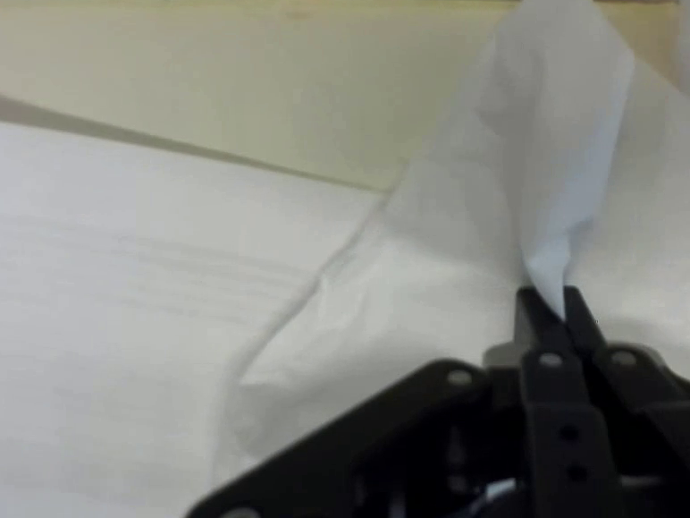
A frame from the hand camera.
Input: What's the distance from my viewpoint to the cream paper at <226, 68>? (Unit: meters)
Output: 0.176 m.
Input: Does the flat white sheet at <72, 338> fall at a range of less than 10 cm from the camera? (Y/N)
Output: N.
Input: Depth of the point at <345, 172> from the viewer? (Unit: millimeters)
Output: 183 mm.
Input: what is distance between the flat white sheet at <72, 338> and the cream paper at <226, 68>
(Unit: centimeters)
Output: 9.4 cm.
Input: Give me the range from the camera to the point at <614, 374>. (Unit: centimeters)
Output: 11.8 cm.
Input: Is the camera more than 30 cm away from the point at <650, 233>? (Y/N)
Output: N.
